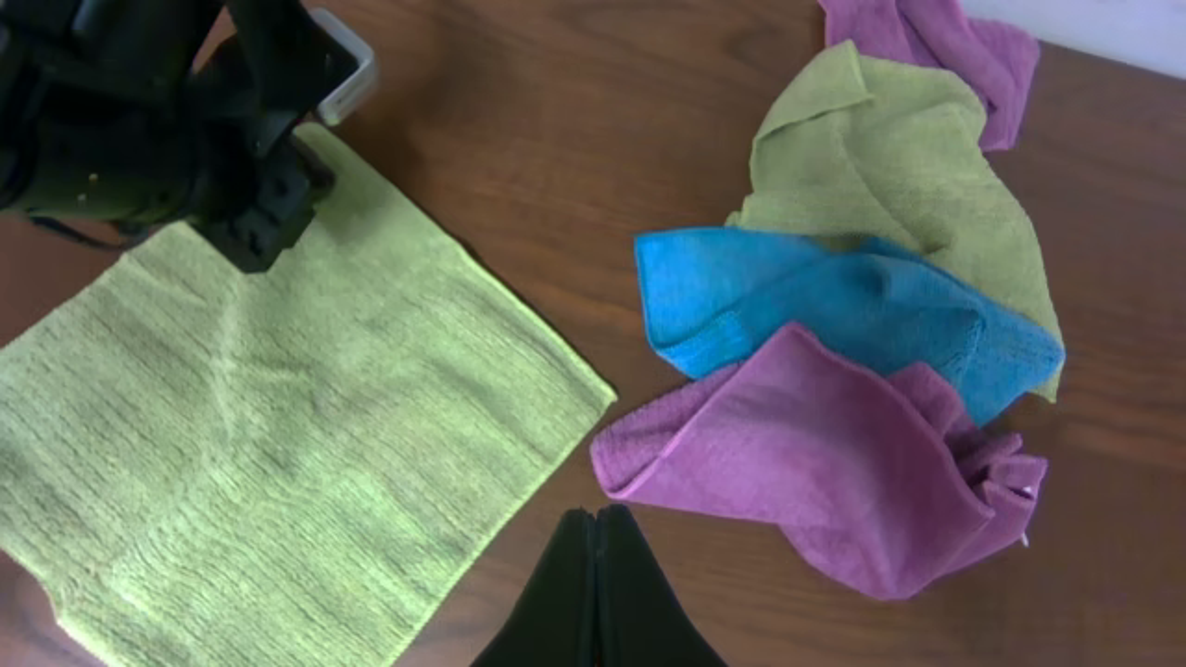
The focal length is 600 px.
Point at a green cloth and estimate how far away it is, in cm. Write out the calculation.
Position in the image: (286, 432)
Edges: (94, 283), (440, 600)
Apparent size = sqrt((440 - 94)**2 + (600 - 283)**2) = 469 px
True size ~ 29.1 cm
Depth = focal length * true size / apparent size = 600 * 29.1 / 469 = 37.2 cm
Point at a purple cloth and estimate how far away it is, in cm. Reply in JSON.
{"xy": [908, 30], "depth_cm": 46.3}
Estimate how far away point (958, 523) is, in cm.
32.1
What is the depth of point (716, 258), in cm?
41.4
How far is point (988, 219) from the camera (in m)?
0.40
